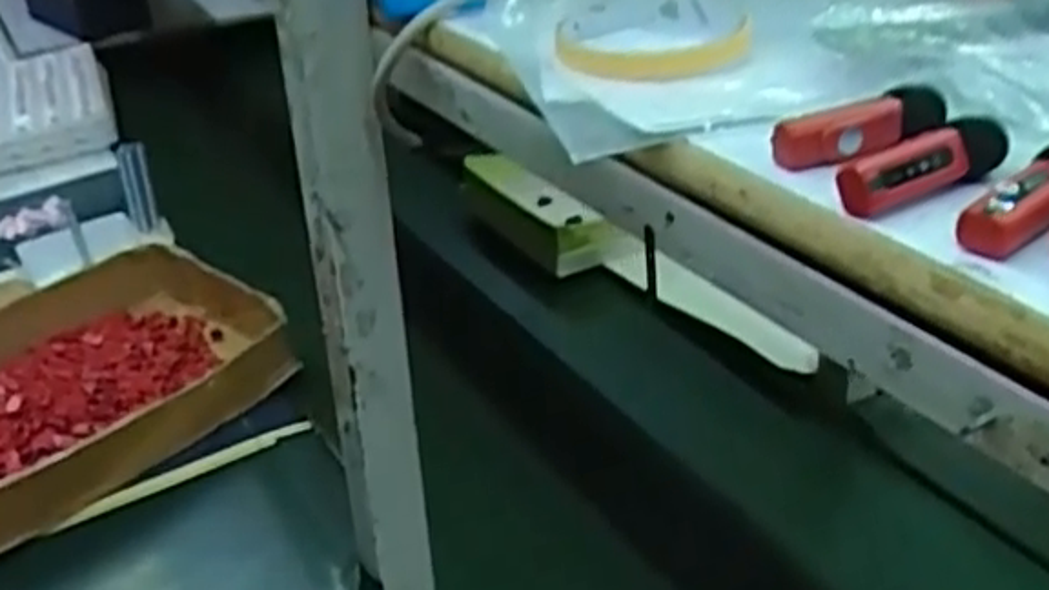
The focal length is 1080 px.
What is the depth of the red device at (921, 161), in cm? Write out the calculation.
Edge pixels: (839, 197), (1006, 136)
True size ~ 5.4 cm
Apparent size = sqrt((1006 - 839)**2 + (197 - 136)**2) = 178 px
Depth = focal length * true size / apparent size = 1080 * 5.4 / 178 = 32.8 cm
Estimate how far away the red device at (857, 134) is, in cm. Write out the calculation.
Edge pixels: (771, 153), (944, 103)
True size ~ 5.9 cm
Apparent size = sqrt((944 - 771)**2 + (153 - 103)**2) = 180 px
Depth = focal length * true size / apparent size = 1080 * 5.9 / 180 = 35.4 cm
